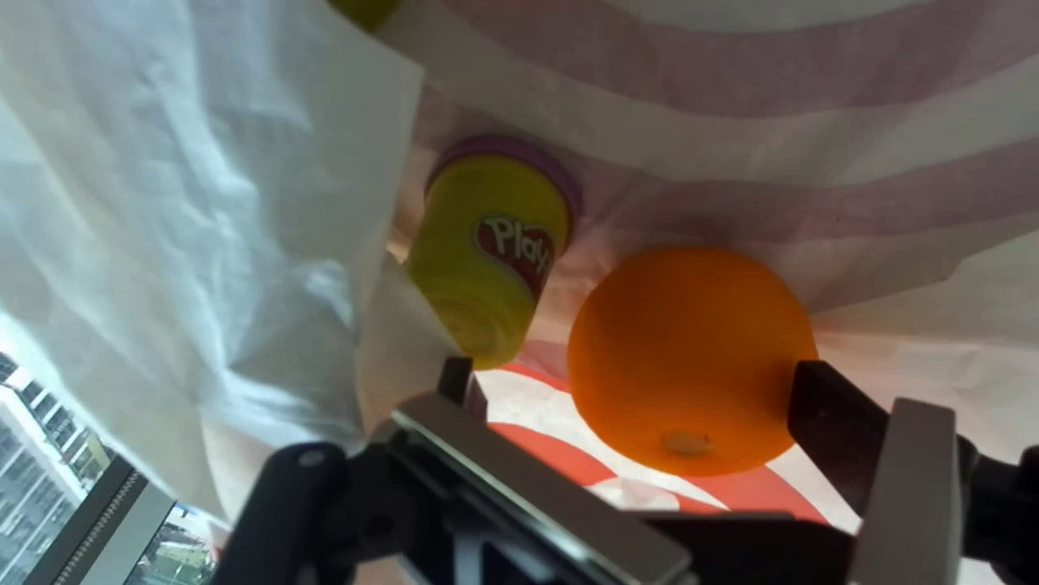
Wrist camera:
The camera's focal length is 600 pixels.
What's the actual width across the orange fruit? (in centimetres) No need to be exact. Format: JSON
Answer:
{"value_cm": 6}
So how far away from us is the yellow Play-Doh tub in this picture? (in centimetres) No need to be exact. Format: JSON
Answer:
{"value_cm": 15}
